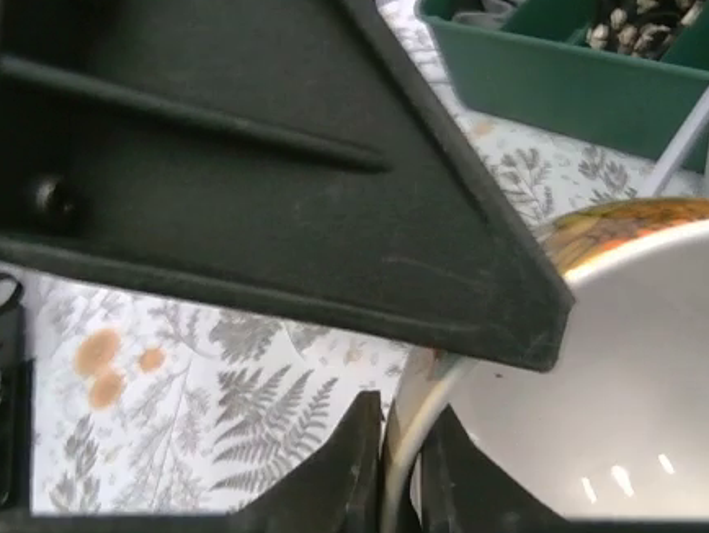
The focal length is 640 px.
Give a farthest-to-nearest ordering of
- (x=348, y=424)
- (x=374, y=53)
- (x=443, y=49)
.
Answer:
(x=443, y=49), (x=348, y=424), (x=374, y=53)

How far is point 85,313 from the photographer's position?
53.4cm

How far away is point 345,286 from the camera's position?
0.09 metres

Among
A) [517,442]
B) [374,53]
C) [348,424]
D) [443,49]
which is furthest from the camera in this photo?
[443,49]

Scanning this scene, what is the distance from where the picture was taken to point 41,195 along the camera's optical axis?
0.09 m

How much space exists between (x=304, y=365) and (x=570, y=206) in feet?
0.67

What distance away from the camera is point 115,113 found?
0.09 metres

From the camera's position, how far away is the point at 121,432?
44.2 cm

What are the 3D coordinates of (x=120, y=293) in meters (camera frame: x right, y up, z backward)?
(-0.188, -0.023, -0.532)

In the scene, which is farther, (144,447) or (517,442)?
(144,447)

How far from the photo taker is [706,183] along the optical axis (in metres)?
0.37

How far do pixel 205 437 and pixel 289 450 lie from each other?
0.07 metres

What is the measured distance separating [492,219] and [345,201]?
2.0 centimetres

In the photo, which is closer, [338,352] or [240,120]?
[240,120]

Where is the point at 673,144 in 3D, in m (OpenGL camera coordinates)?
(0.150, 0.057, -0.294)

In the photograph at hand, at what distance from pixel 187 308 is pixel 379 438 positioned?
40.3cm

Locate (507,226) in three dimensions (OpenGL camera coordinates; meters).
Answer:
(0.021, 0.005, -0.085)

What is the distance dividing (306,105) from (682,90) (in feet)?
1.06

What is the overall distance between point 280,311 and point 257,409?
1.116ft

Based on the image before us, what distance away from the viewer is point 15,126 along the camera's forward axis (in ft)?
0.27

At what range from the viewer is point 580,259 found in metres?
0.10

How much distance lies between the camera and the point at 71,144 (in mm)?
90

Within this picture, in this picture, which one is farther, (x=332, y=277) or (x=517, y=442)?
(x=517, y=442)
